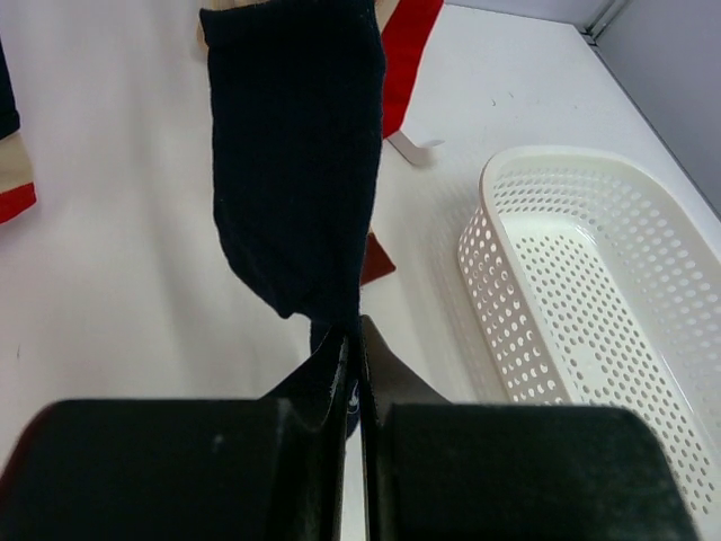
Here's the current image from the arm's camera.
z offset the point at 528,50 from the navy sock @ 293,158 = 53.5 cm
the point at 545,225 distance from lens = 45.7 cm
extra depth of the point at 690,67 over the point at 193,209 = 36.2 cm
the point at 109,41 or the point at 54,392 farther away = the point at 109,41
